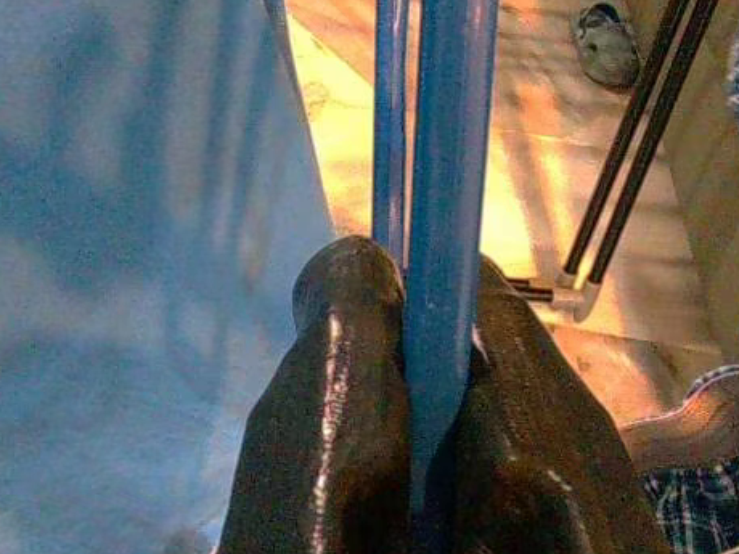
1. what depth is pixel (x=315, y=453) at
5.7 centimetres.
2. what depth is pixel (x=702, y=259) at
85.7 centimetres.
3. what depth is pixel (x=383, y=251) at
8.4 centimetres.
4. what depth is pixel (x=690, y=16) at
58.6 centimetres.
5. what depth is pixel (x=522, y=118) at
96.3 centimetres.
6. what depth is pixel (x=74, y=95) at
16.6 centimetres.
